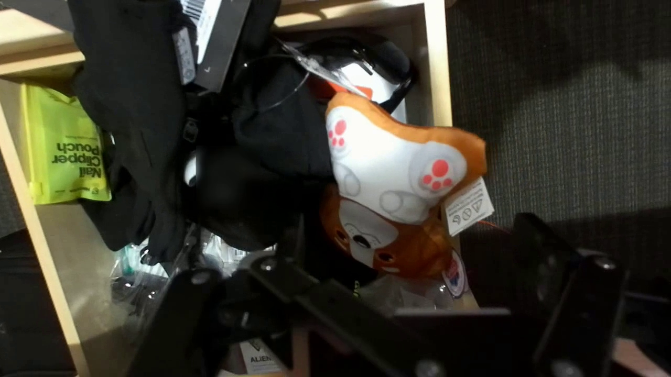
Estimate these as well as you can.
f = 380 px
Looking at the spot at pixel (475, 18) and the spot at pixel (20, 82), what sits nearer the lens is the spot at pixel (20, 82).
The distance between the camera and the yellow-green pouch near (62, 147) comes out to 0.310 m.
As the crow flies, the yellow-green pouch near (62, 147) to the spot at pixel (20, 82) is 0.054 m.
